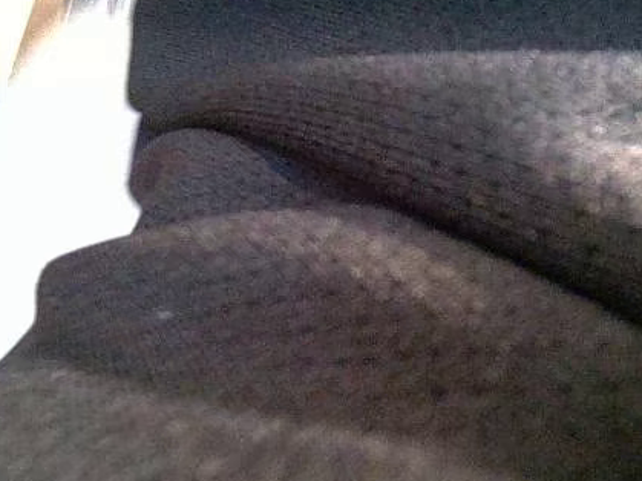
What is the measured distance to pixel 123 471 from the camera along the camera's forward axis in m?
0.066

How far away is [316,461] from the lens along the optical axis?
0.066m

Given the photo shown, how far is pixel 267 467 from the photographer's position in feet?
0.216

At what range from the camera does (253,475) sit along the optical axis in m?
0.065

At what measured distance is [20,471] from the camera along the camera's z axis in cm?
6.6

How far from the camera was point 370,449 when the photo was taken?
2.61 inches
